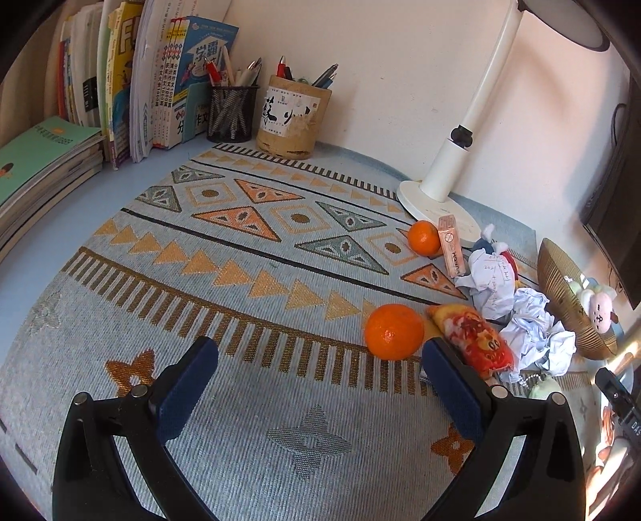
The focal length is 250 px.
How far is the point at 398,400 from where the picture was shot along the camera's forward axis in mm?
133

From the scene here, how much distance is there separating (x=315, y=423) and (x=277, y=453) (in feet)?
0.09

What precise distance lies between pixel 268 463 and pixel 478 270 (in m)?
0.23

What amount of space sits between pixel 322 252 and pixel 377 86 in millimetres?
318

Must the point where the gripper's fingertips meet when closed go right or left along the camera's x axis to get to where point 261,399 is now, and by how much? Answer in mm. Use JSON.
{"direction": "left", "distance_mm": 30}

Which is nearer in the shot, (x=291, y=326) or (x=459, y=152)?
(x=291, y=326)

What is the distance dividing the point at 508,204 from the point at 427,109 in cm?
27.2

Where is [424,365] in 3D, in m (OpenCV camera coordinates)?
(0.050, 0.046, 0.102)

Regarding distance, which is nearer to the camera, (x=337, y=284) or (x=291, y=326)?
(x=291, y=326)

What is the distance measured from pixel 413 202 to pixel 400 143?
14.4cm

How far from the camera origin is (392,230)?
274 millimetres

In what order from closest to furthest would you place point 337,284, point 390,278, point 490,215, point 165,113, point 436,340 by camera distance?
point 436,340, point 337,284, point 390,278, point 165,113, point 490,215

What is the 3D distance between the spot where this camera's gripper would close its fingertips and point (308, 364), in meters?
0.02

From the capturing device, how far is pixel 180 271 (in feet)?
0.51

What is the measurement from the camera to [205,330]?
0.13 meters

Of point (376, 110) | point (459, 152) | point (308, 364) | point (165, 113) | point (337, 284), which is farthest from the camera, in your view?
point (376, 110)

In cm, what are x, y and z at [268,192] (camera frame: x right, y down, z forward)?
(-5.4, -8.2, 25.9)

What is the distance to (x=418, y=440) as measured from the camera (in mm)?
115

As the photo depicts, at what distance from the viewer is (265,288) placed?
168 millimetres

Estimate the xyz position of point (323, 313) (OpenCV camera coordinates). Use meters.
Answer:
(0.004, 0.031, 0.167)

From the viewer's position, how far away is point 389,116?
349mm

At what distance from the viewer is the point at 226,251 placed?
18.2cm

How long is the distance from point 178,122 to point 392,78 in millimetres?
343

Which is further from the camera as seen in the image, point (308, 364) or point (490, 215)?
point (490, 215)

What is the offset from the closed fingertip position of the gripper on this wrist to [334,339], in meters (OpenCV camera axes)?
(0.011, 0.012, 0.024)

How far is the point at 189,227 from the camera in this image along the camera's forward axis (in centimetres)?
18.9

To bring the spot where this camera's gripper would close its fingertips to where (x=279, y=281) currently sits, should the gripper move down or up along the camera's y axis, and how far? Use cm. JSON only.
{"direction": "up", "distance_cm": 2.5}
